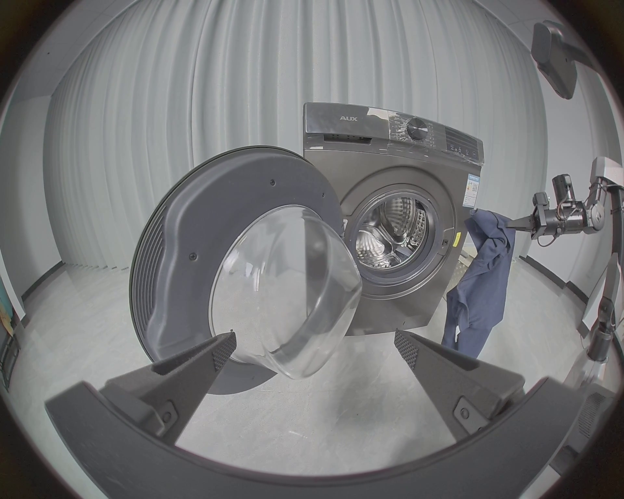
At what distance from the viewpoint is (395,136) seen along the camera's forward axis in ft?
1.16

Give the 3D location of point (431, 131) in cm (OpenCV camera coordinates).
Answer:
(33.2, -32.7, 34.6)

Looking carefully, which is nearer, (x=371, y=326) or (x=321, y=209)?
(x=321, y=209)

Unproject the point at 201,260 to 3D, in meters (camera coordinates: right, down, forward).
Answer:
(-0.111, 0.011, 0.151)

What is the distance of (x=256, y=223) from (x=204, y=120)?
3.246 feet

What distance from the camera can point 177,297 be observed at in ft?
0.44

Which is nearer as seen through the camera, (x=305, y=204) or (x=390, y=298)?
(x=305, y=204)

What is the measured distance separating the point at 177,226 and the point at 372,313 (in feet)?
2.21

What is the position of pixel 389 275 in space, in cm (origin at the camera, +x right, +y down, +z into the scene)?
(28.7, 9.8, 59.2)

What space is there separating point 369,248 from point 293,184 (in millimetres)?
673

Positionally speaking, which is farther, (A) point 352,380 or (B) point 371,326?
(B) point 371,326

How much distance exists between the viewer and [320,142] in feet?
1.23

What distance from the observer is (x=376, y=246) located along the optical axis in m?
0.83

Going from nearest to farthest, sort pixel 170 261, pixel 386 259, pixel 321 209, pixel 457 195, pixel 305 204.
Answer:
pixel 170 261
pixel 305 204
pixel 321 209
pixel 457 195
pixel 386 259

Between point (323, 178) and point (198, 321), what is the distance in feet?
0.97

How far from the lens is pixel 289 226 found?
0.747ft

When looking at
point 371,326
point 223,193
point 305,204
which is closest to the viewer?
point 223,193

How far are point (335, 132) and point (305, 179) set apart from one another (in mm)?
208

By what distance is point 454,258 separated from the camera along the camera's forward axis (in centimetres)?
52.5

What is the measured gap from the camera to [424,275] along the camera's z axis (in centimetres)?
55.8

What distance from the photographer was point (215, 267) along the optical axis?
6.58 inches

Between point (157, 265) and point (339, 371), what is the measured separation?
0.67 meters

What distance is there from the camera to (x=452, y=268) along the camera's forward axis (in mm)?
544
